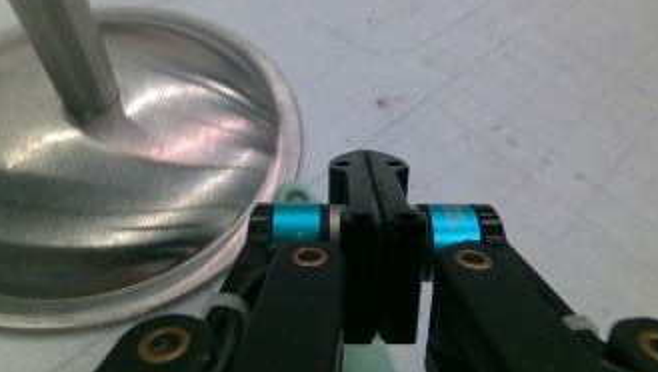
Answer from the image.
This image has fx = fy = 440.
closer: pixel (537, 285) or pixel (553, 177) ... Pixel (537, 285)
farther target (the green handle, pixel (391, 257)) ... The green handle
which nearer pixel (47, 215) vs pixel (447, 21) ... Pixel (47, 215)
